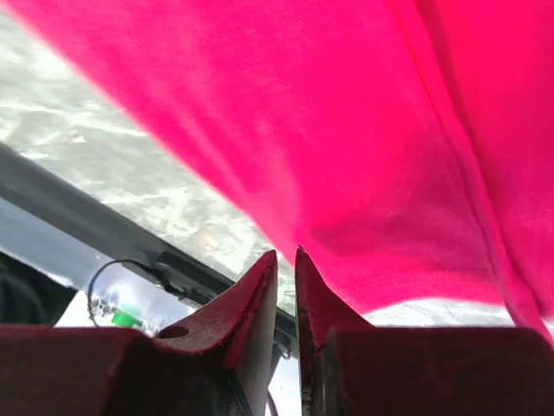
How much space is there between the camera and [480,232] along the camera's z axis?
12.6cm

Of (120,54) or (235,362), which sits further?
(120,54)

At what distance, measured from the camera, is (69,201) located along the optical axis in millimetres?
282

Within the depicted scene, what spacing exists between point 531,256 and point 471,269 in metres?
0.03

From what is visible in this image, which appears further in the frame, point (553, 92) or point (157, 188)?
point (157, 188)

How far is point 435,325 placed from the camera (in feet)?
0.67

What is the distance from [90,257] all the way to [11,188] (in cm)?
11.7

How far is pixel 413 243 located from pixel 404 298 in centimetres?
3.8

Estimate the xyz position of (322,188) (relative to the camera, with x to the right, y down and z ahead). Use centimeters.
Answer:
(1.7, -0.7, 14.2)

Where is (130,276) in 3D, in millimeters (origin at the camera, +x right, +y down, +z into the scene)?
(-149, 71, 406)

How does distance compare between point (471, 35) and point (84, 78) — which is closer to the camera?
point (471, 35)

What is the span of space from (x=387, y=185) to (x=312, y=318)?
6.1 cm

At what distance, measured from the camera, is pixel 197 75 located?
12.3 centimetres

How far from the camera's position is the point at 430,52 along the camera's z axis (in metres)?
0.09

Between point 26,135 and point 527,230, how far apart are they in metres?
0.24

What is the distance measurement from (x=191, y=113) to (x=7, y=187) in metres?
0.25

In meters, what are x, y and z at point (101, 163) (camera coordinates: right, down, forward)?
(-0.091, -0.023, 0.208)

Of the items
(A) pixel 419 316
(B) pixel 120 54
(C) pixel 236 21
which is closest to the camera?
(C) pixel 236 21

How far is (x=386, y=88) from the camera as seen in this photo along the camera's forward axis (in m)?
0.10

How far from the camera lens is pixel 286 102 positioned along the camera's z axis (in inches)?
4.70

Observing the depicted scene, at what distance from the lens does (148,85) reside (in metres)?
0.14

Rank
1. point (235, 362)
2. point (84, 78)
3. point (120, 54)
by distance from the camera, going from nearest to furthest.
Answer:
1. point (235, 362)
2. point (120, 54)
3. point (84, 78)

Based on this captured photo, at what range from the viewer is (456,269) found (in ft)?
0.48
